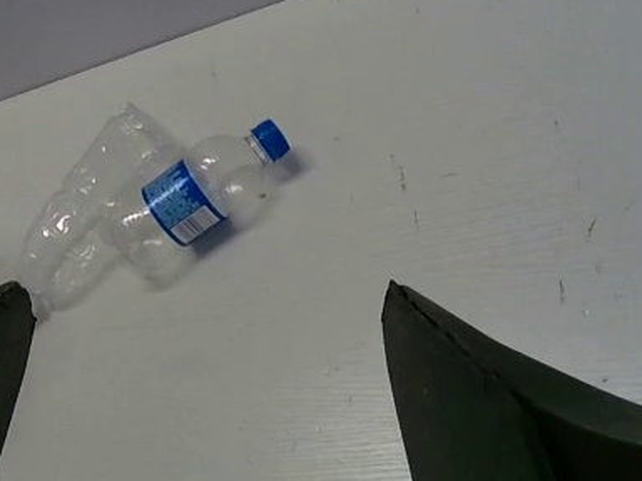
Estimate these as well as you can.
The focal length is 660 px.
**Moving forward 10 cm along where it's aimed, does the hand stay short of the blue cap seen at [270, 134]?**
Yes

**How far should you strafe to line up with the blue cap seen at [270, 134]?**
3.1 cm right

